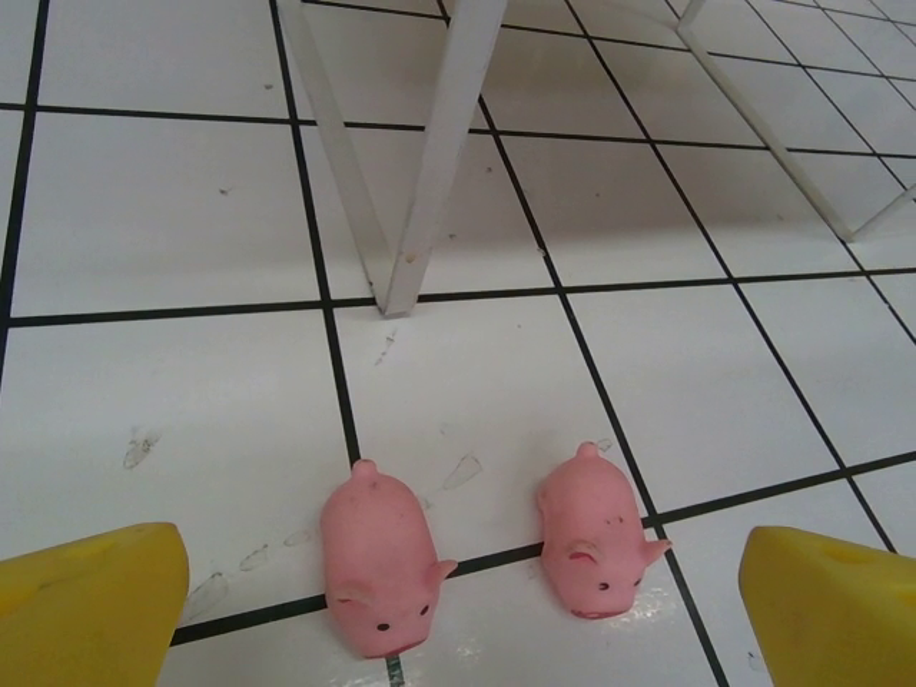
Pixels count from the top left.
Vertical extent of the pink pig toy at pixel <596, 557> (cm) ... 2.8
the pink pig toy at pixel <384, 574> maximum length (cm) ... 4.4
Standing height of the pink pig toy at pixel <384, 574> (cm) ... 2.6
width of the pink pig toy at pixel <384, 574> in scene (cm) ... 3.0
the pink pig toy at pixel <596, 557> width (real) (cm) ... 3.4
